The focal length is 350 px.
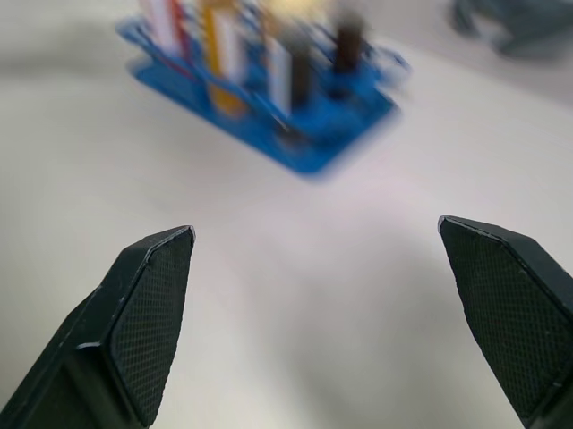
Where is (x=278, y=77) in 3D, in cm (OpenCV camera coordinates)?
(-0.2, -8.5, 22.3)

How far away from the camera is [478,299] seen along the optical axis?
0.274 ft

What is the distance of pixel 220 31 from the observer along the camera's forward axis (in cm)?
24.5

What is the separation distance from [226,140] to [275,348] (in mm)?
178

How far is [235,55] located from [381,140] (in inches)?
5.17

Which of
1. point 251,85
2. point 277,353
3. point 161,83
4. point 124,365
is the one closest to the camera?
point 124,365

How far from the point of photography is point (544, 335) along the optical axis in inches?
2.46

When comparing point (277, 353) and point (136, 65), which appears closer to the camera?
point (277, 353)

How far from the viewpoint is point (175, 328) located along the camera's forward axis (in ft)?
0.28

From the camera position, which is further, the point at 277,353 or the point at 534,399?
the point at 277,353

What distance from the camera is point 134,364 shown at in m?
0.06

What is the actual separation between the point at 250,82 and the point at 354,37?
0.08 meters

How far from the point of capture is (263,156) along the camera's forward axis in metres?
0.28

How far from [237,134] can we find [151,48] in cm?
11.1

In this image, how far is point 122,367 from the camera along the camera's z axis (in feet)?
0.20

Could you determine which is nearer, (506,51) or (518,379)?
(518,379)

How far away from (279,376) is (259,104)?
0.582 ft

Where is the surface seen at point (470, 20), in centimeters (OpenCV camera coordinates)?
(23.5, -24.0, 43.9)

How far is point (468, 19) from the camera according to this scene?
1.446 ft

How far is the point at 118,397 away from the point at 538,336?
0.08 m

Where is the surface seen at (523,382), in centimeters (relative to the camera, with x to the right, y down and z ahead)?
(4.6, 3.3, 6.8)

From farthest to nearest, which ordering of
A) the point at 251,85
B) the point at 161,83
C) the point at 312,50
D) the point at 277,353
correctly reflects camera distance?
the point at 161,83, the point at 251,85, the point at 312,50, the point at 277,353

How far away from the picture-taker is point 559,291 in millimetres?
62
